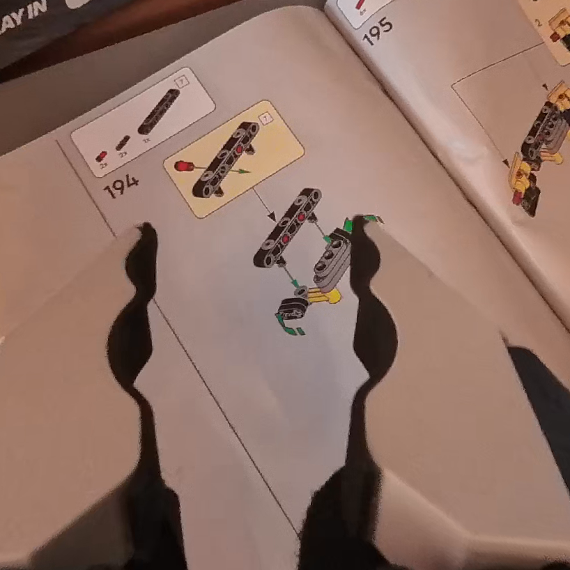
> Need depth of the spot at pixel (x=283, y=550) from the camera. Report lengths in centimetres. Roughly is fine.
Its depth is about 18 centimetres.
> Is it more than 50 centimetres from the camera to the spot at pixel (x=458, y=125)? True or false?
false
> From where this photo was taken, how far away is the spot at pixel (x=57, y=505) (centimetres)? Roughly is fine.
Close to 7 centimetres.
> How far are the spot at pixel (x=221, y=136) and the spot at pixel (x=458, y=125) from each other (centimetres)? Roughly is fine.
Estimated: 9 centimetres.
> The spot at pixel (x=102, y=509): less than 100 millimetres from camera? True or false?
true
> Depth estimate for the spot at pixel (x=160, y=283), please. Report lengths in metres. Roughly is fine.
About 0.20 metres.
